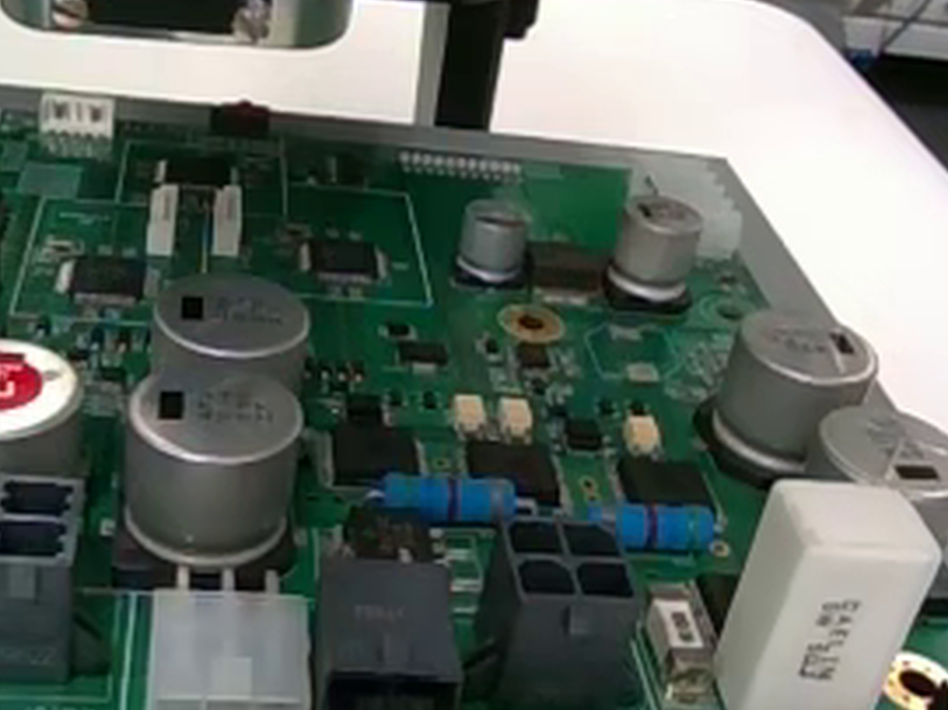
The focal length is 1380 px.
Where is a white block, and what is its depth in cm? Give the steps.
Pixel: (816, 599)
Edges: (736, 584), (901, 643)
Size in pixels = sqrt((901 - 736)^2 + (643 - 584)^2) = 175 px
True size: about 1.6 cm
Depth = focal length * true size / size in pixels = 1380 * 1.6 / 175 = 12.6 cm
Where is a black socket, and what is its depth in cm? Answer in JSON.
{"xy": [386, 613], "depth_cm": 12.2}
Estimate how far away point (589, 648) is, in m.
0.127
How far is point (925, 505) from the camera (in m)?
0.144
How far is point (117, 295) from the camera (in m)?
0.186
